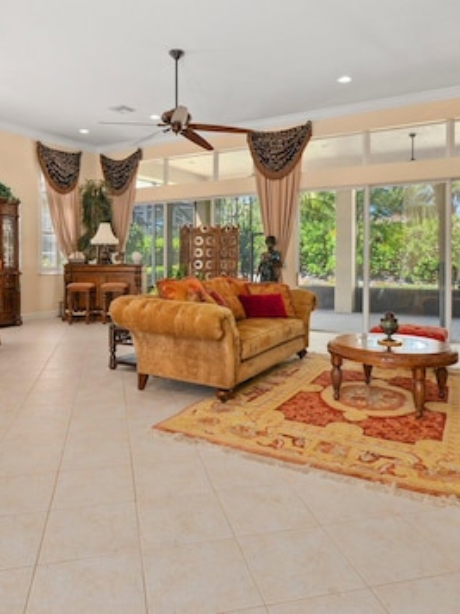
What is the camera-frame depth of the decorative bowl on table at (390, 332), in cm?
367.8
